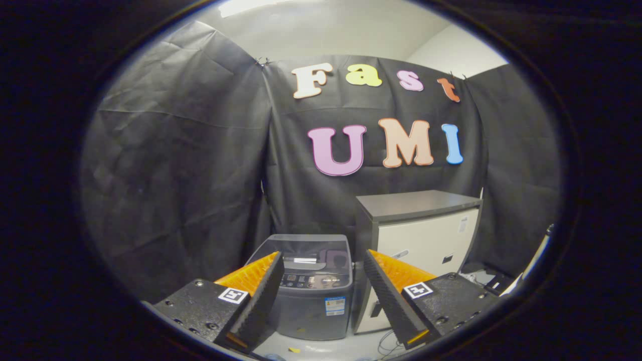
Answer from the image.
The distance between the lens and the small grey top-loading washing machine at (314, 291) is 0.299 metres.
The distance between the lens and the point at (462, 167) is 0.772 metres.
The distance between the lens and the cream-fronted cabinet at (426, 240) is 0.290 metres.
The distance between the lens and the point at (344, 98) is 0.721 metres.
The distance between the lens and the point at (323, 87) is 0.704 metres.
